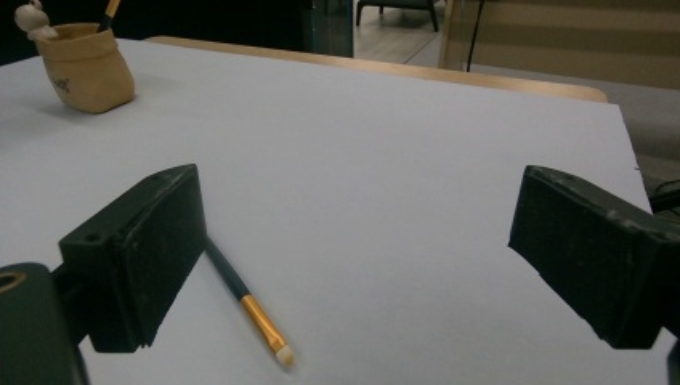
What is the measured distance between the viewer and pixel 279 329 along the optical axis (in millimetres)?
172

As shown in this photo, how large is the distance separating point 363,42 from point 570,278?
10.492ft

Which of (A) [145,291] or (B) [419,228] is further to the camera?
(B) [419,228]

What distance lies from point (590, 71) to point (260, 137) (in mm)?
1491

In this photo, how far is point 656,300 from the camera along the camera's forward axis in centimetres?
6.4

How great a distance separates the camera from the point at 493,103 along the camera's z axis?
14.30 inches

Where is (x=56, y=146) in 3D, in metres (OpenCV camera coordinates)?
(-0.267, -0.043, 0.327)

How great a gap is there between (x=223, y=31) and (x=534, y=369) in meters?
1.61

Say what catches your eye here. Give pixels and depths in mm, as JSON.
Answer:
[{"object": "holder", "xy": [85, 64], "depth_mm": 351}]

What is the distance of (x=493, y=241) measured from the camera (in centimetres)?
21.0

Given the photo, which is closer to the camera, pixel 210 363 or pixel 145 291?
pixel 145 291

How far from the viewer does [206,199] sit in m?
0.26

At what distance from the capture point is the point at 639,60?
4.055 feet

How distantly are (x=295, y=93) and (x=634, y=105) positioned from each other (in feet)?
7.19

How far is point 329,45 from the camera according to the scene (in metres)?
1.88

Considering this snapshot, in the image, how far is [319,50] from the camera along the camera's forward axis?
1.79 metres

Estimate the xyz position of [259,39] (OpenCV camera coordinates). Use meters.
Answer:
(-0.351, -0.668, 1.520)

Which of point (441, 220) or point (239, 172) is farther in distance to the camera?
point (239, 172)
